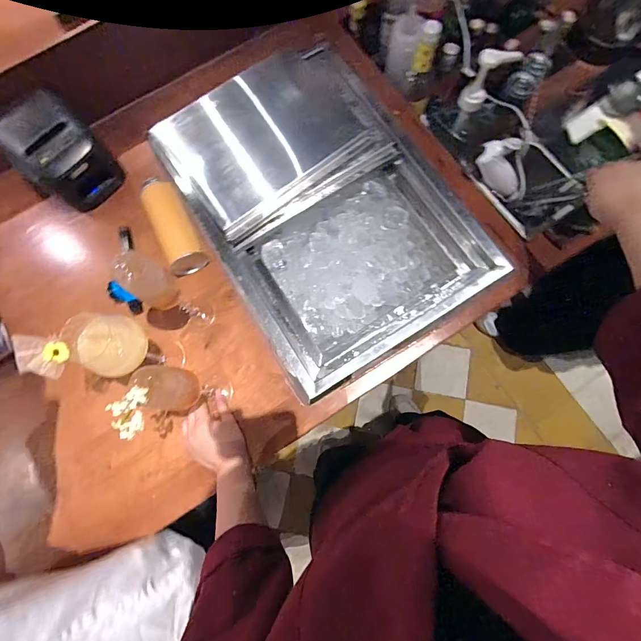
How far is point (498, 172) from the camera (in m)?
0.66
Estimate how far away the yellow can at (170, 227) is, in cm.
66.7
